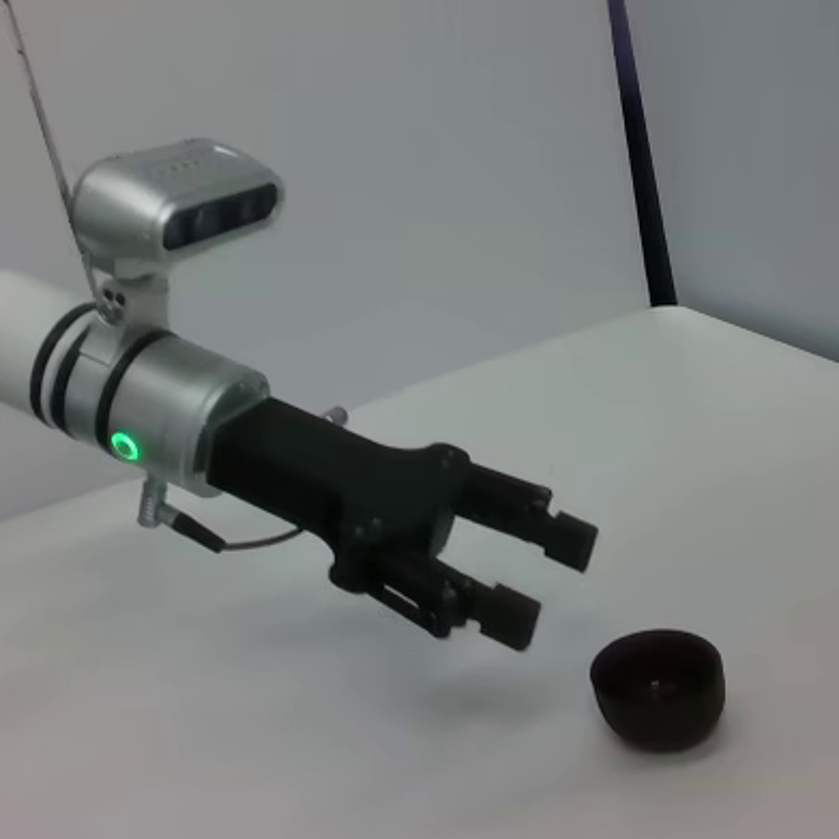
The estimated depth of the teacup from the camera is 51.1 cm.
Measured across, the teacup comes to 4.8 cm.
